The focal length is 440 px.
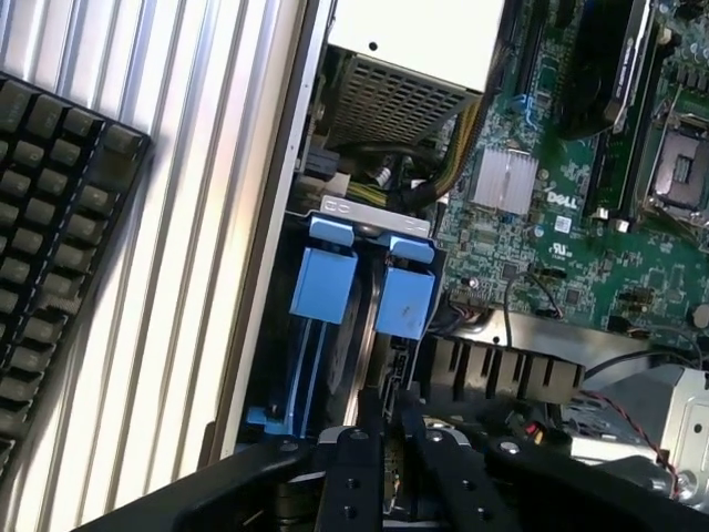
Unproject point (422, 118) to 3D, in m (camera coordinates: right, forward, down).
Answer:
(0.032, 0.204, -0.072)

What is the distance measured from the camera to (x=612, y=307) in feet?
1.157

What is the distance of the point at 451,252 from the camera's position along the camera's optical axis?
1.063 feet

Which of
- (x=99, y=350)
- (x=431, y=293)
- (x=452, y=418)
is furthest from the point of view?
(x=99, y=350)

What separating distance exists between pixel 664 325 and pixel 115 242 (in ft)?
1.427

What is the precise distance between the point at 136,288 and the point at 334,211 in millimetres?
206

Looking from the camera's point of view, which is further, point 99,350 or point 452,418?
point 99,350

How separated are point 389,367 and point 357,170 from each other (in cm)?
17.6

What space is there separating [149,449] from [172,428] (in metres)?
0.023

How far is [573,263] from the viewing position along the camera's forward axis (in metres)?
0.343

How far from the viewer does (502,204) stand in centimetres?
32.0

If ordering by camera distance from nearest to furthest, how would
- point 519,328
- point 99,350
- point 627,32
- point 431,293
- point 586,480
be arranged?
point 586,480 < point 431,293 < point 627,32 < point 99,350 < point 519,328

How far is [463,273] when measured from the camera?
12.87 inches

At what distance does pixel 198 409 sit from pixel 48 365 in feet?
0.337

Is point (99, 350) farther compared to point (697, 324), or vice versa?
point (697, 324)

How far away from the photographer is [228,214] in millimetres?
317

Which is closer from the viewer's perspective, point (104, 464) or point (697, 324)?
point (104, 464)

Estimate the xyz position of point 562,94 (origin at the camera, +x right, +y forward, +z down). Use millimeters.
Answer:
(156, 324, -132)

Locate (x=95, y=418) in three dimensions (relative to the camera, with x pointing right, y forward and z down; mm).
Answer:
(-186, 311, 106)

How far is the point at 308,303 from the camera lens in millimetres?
167

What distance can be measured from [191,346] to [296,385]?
0.511ft

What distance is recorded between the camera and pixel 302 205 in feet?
0.656

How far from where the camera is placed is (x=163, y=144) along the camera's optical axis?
30.6 cm
